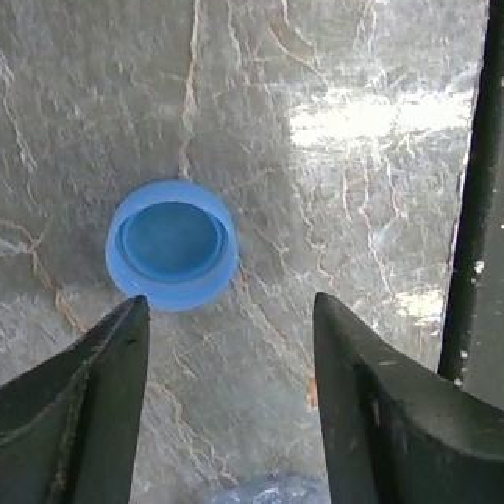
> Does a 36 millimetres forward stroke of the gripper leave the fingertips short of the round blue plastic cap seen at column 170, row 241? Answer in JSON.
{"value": false}
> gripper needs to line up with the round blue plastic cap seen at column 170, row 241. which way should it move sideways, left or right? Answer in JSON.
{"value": "left"}
